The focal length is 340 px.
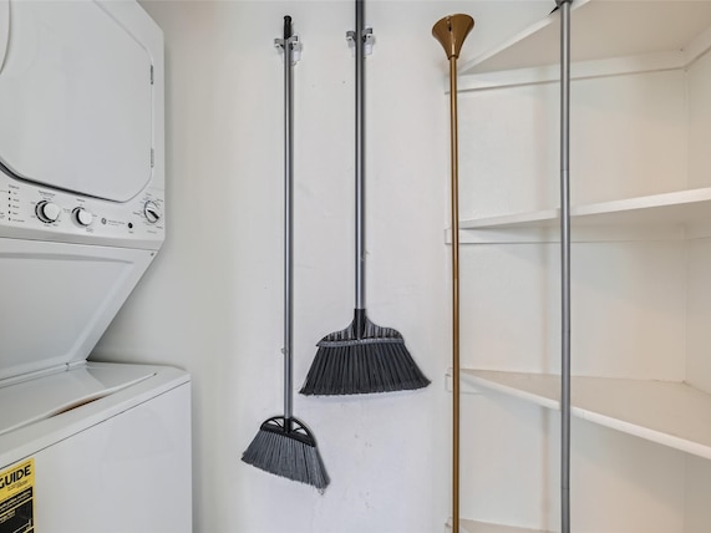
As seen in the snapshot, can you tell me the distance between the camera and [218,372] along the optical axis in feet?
3.52

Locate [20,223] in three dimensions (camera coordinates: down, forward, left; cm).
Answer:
(-8, 62, 61)

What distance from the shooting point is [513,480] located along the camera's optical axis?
0.98m

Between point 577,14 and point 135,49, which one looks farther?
point 135,49

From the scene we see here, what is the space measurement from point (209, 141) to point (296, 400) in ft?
2.78

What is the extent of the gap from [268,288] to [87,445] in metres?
0.54

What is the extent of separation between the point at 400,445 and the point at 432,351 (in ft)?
0.97

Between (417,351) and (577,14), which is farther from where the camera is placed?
(417,351)

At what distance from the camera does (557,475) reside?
954 millimetres

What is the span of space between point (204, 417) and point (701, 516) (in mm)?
1356

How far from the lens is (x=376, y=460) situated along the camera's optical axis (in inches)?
40.2

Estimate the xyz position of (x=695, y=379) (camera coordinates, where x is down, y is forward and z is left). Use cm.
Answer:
(28, 85, -84)

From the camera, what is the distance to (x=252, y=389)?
106 centimetres

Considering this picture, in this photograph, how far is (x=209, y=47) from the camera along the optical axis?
1.07 meters

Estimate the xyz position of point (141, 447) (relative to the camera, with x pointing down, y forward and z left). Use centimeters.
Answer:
(41, 77, 49)

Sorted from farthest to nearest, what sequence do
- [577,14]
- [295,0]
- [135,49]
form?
[295,0], [135,49], [577,14]

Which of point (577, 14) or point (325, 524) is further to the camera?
point (325, 524)

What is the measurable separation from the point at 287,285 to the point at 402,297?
342mm

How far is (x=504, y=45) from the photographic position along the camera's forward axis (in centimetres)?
83

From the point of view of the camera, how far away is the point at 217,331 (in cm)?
107

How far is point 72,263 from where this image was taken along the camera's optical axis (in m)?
0.76

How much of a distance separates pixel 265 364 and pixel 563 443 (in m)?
0.80

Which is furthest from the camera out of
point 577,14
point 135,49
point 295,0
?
point 295,0
